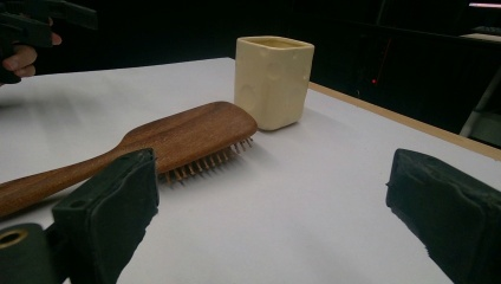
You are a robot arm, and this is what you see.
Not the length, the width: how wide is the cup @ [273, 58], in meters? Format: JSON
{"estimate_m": 0.096}
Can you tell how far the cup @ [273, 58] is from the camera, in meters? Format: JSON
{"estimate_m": 0.294}
